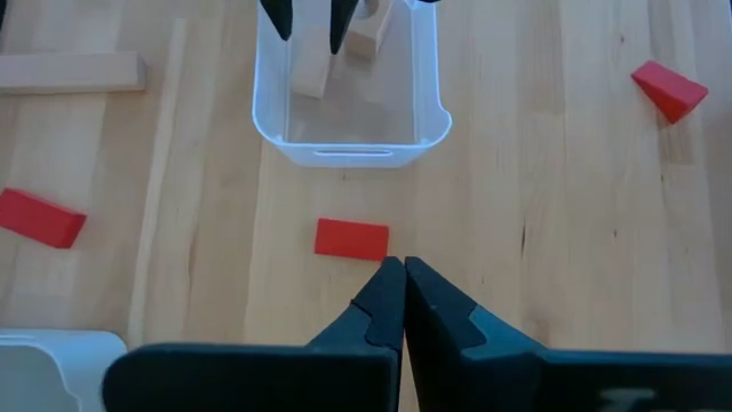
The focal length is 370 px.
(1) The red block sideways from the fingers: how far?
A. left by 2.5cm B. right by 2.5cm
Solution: A
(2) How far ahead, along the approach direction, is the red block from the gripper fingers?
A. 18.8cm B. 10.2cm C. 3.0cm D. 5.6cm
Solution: A
